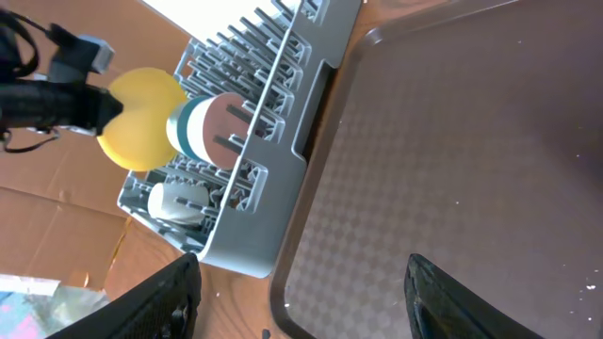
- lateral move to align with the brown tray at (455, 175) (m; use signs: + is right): 0.142
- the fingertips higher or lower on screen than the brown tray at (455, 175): lower
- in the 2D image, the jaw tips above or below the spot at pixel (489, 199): below
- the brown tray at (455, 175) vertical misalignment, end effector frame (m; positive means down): 0.050
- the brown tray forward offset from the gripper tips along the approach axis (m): 0.180
